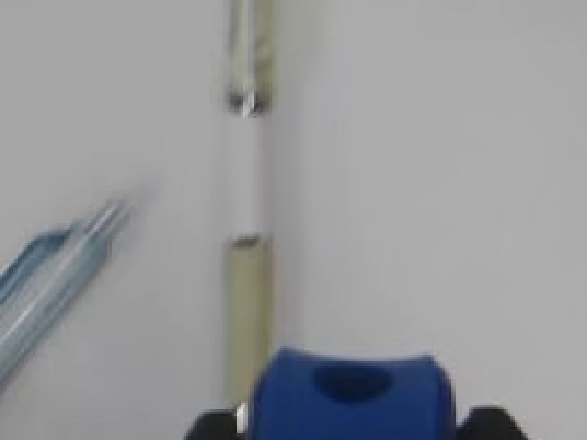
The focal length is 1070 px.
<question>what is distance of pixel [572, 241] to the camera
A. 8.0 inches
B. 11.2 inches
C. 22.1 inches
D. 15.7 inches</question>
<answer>B</answer>
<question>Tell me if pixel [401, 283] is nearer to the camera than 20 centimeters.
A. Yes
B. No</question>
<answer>B</answer>
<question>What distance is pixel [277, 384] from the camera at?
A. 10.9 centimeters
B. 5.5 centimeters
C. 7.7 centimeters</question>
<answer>A</answer>
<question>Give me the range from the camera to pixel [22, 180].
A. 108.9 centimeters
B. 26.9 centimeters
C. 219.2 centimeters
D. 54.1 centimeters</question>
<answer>B</answer>
